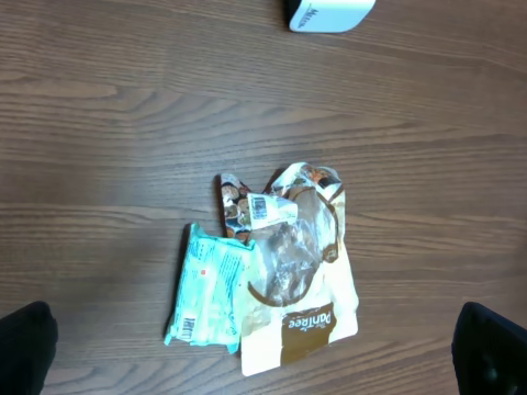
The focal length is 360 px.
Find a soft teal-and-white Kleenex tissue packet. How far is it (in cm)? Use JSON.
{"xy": [208, 316], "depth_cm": 36.2}
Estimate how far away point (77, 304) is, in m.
0.351
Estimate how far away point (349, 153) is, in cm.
43.6
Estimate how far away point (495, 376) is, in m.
0.077
